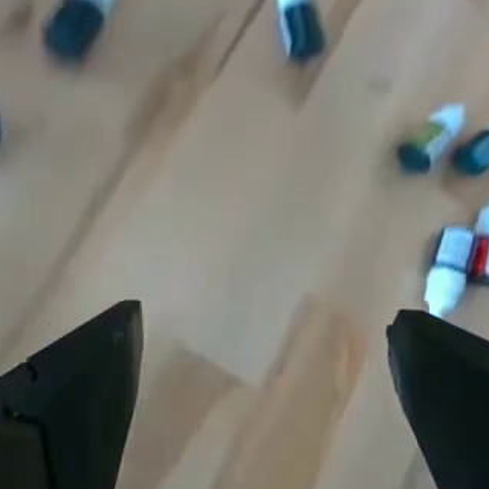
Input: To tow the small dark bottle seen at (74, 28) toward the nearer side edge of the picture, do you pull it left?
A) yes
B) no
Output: A)
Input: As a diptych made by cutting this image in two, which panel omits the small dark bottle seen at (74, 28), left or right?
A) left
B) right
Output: B)
